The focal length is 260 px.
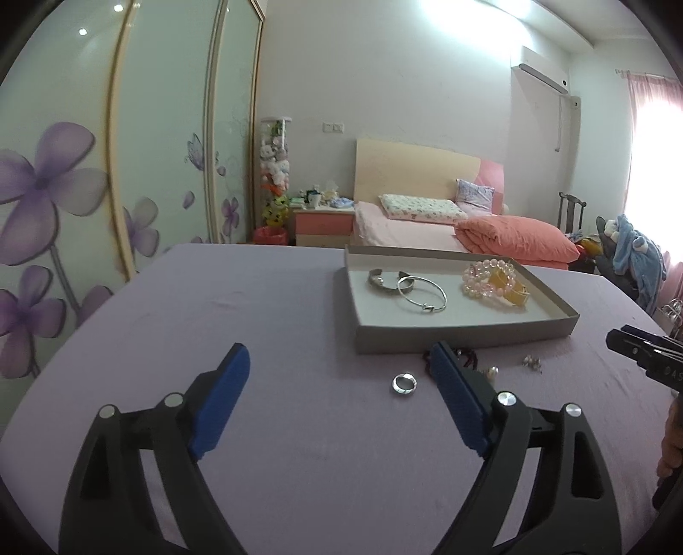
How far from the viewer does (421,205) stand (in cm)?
191.6

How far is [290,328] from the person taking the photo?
0.906 ft

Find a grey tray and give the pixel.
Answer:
[465,340]

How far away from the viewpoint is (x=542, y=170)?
2.120m

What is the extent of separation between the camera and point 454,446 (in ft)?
0.509

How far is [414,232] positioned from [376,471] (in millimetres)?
1617

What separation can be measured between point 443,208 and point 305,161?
1210 millimetres

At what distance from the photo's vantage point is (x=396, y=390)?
0.680ft

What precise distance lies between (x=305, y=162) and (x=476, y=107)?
1.740m

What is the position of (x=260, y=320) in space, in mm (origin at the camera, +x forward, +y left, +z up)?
(285, 91, -47)

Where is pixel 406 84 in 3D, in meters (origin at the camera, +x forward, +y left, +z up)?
(1.788, -0.578, 1.706)

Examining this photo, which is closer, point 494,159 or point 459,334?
point 459,334

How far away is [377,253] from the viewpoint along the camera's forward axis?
422 millimetres

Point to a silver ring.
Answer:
(404, 382)

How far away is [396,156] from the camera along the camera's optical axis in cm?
204.1

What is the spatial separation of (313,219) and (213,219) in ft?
2.614

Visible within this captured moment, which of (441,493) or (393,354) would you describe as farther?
(393,354)

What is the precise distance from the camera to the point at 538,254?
1120 mm

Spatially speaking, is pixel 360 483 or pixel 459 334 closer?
pixel 360 483
